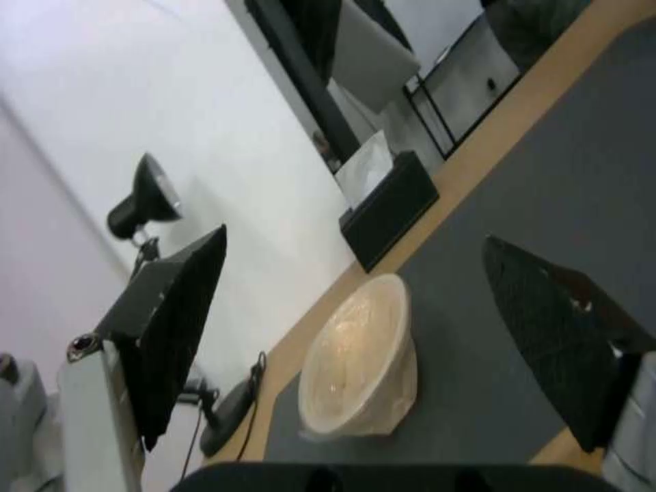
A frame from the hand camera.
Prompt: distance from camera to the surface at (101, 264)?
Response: 860 mm.

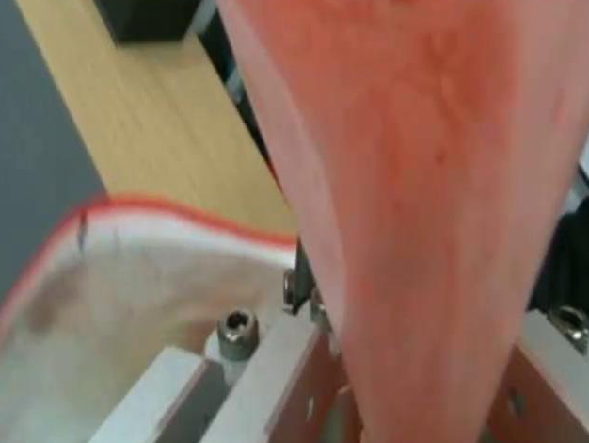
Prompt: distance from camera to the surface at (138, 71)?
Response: 637 mm.

